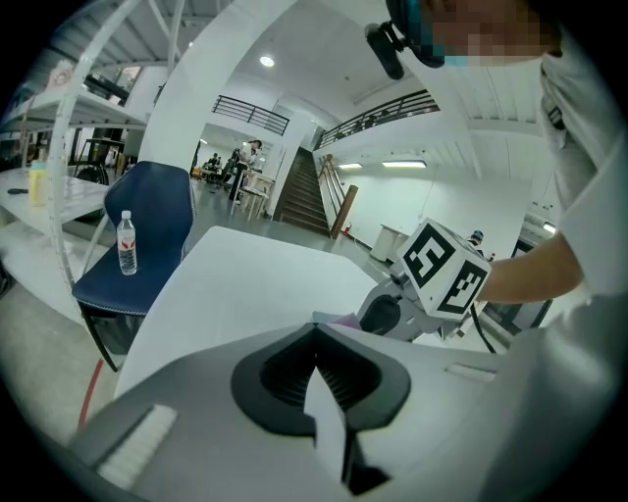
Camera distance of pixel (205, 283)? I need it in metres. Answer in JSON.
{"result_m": 0.219}
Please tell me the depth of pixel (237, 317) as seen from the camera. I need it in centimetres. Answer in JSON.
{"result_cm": 19.3}
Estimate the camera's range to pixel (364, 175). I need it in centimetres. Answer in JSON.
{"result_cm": 390.6}
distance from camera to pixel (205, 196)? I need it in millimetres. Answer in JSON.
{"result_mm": 2511}
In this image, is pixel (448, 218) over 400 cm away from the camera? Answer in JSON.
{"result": false}
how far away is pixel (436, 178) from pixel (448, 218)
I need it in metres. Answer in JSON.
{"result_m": 0.897}
